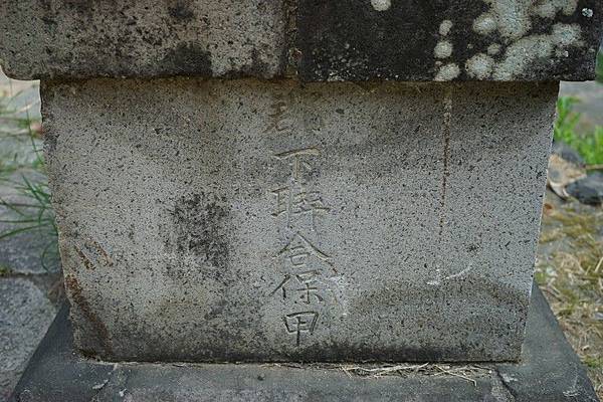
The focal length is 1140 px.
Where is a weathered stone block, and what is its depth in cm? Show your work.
Pixel: (295, 219)
Edges: (58, 215), (537, 219)
Size in pixels = √((537 - 58)² + (219 - 215)²) = 479 px
True size ≈ 46.0 cm
Distance from the camera = focal length × true size / size in pixels = 1140 × 46.0 / 479 = 109.5 cm
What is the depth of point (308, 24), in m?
0.983
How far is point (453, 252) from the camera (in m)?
1.112
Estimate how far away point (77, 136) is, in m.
1.063
